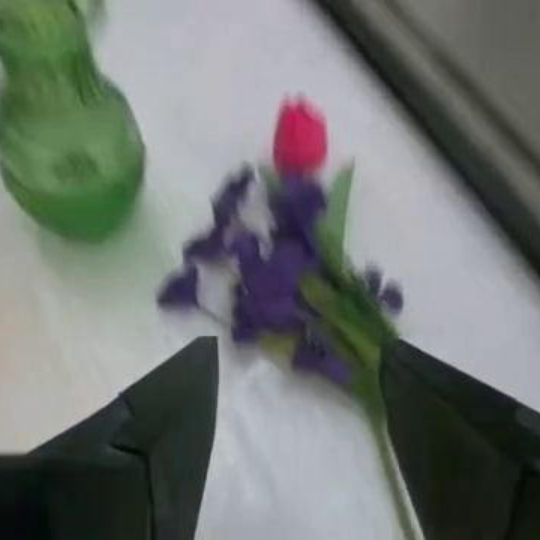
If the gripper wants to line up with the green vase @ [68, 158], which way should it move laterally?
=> Left
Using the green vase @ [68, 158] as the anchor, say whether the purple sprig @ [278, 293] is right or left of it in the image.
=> Right
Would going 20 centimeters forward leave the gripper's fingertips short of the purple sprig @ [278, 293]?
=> Nope
